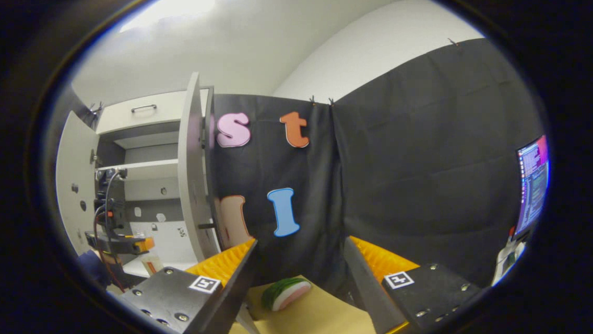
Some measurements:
* **farther object (the spot at pixel (x=164, y=127) | the spot at pixel (x=184, y=64)):** the spot at pixel (x=184, y=64)
* **deeper object, the spot at pixel (x=261, y=160) vs the spot at pixel (x=340, y=202):** the spot at pixel (x=340, y=202)
* **which nearer the spot at pixel (x=160, y=204) vs the spot at pixel (x=340, y=235):** the spot at pixel (x=160, y=204)
* **spatial distance the spot at pixel (x=184, y=64) to the spot at pixel (x=160, y=204):** 193.8 centimeters
* **depth at the spot at pixel (x=379, y=223):** 83.1 centimeters
* **Euclidean distance the spot at pixel (x=261, y=160) to the spot at pixel (x=379, y=223):** 79.2 centimeters
